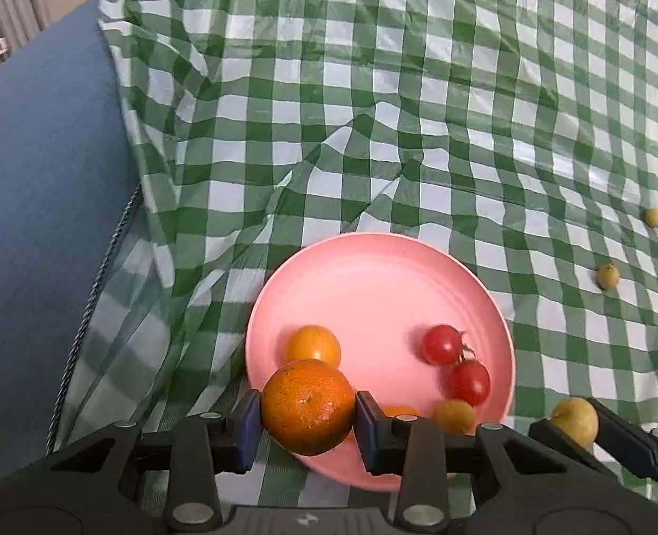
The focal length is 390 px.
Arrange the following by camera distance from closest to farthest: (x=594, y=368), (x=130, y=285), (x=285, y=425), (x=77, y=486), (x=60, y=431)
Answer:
(x=77, y=486), (x=285, y=425), (x=60, y=431), (x=130, y=285), (x=594, y=368)

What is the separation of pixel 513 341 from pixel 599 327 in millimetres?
114

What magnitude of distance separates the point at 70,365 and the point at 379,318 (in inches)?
9.09

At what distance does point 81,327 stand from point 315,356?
0.554 ft

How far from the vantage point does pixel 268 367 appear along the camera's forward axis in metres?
0.258

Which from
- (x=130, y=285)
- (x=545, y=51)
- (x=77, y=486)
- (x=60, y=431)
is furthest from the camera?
(x=545, y=51)

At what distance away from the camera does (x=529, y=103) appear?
43.0 centimetres

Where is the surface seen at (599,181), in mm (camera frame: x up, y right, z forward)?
(126, 371, 435)

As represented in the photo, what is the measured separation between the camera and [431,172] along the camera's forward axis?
0.403 metres

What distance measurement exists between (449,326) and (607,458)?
196 mm

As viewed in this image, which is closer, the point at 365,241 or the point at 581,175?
the point at 365,241

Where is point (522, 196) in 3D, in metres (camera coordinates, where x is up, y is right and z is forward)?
(0.085, 0.220, 0.402)

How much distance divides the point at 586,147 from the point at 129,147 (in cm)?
52.9

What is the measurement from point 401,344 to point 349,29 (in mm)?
374

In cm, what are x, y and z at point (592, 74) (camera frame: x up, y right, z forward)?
(28.2, 37.2, 41.0)

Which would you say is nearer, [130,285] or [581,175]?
[130,285]

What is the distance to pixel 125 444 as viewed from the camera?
0.075 meters

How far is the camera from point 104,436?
77mm

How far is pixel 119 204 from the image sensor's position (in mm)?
280

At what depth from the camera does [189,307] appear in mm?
269

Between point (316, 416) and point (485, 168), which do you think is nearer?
point (316, 416)

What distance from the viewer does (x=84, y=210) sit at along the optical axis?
0.765ft

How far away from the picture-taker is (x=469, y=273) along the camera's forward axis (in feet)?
1.006
